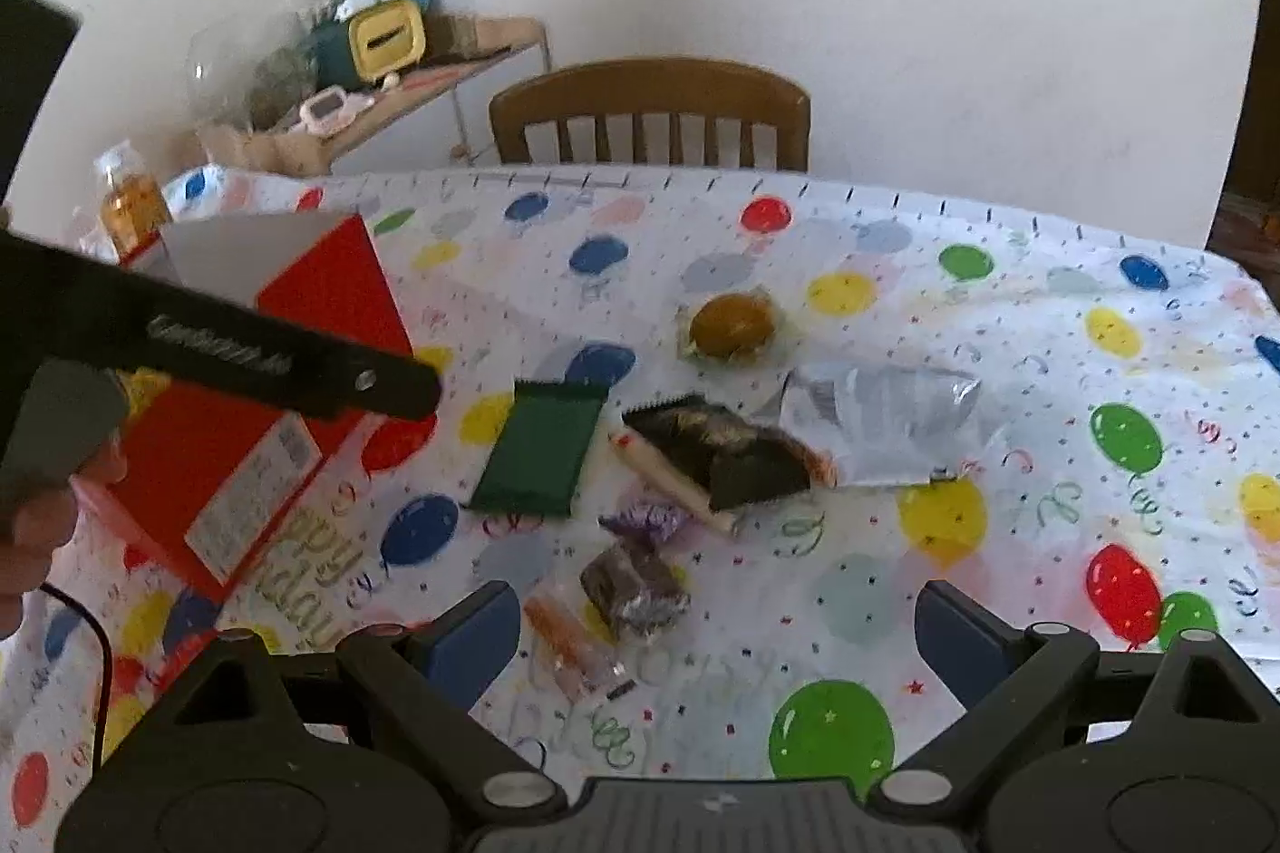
Operator: How wide does the hand have to open to take the plastic-wrapped chocolate snack near <632, 586>?
[A] 32 millimeters
[B] 51 millimeters
[C] 81 millimeters
Robot: A
Operator: From the plastic-wrapped chocolate snack near <632, 586>, how far is the box near <218, 467>?
[A] 128 millimeters
[B] 217 millimeters
Robot: B
Operator: Guess how far the plastic-wrapped chocolate snack near <632, 586> is from the lens.
[A] 349 millimeters
[B] 249 millimeters
Robot: B
